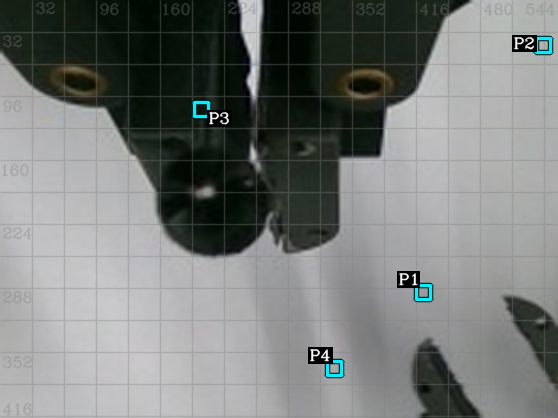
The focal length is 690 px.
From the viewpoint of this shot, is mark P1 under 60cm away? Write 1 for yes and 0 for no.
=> 1
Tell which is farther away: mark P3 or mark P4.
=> mark P4
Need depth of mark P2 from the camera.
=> 25.7cm
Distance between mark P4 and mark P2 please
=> 16.8cm
